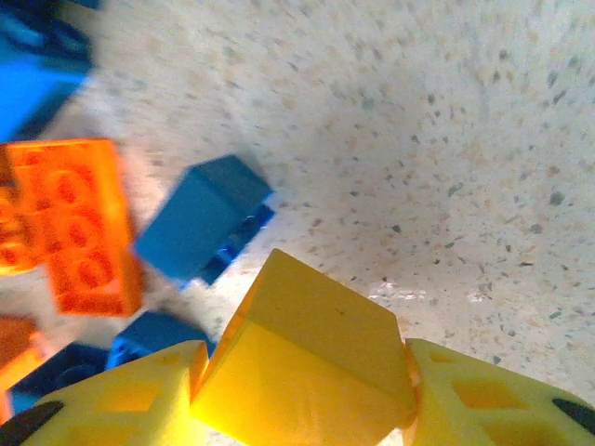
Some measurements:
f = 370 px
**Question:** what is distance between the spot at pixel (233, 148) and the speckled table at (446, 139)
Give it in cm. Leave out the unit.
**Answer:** 6.6

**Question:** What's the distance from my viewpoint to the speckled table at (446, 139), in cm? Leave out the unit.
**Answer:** 10.7

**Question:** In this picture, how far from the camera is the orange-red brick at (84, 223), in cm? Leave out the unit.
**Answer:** 12.5

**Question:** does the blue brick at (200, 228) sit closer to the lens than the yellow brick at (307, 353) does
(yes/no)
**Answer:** No.

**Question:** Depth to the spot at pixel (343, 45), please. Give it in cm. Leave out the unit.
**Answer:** 10.5

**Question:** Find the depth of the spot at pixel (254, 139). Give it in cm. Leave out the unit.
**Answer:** 11.8

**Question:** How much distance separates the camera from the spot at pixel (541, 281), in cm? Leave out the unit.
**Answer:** 11.4

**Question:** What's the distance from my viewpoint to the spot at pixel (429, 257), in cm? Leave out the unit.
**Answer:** 11.8

